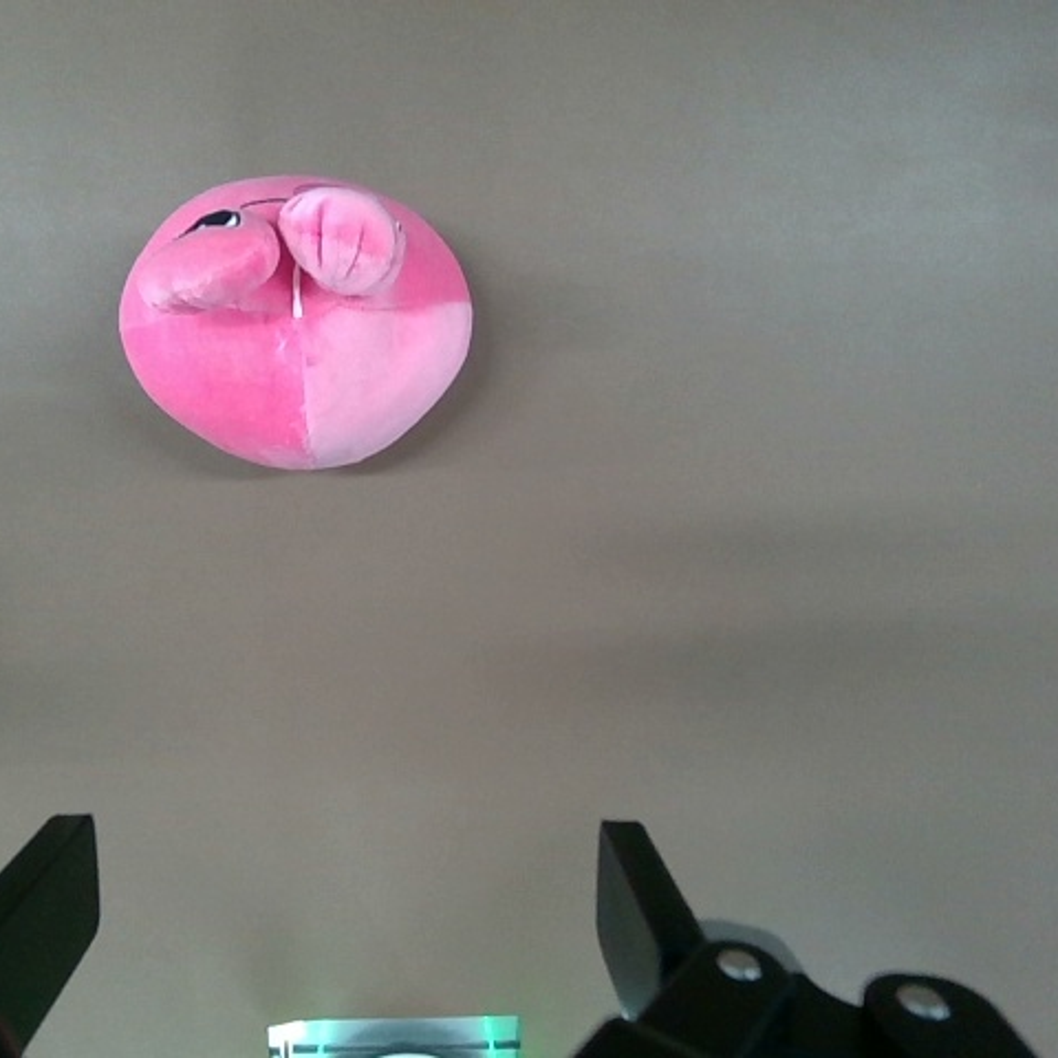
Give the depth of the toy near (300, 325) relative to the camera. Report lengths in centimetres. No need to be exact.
39 centimetres.
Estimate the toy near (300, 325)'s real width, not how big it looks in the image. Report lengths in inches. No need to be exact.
6 inches.
